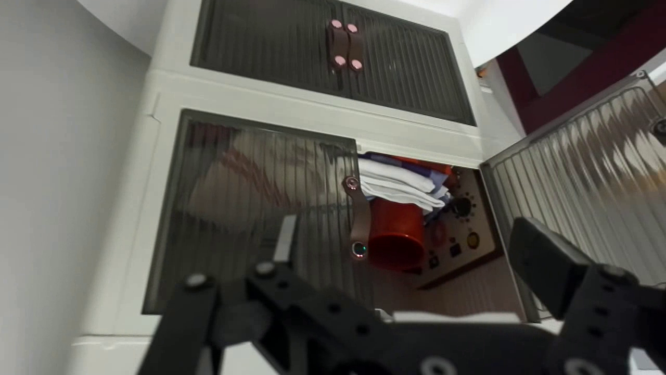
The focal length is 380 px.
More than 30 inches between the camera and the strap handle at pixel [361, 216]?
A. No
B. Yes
A. No

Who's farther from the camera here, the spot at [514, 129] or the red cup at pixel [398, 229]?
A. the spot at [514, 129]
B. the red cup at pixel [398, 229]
A. the spot at [514, 129]

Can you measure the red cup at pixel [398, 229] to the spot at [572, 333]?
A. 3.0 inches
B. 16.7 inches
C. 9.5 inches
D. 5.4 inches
B. 16.7 inches

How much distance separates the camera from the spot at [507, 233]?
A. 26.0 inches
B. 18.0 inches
B. 18.0 inches

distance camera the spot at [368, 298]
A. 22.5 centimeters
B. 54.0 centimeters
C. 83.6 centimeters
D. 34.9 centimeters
D. 34.9 centimeters

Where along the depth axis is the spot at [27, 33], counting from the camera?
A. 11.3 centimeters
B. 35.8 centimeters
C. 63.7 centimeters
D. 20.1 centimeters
C. 63.7 centimeters

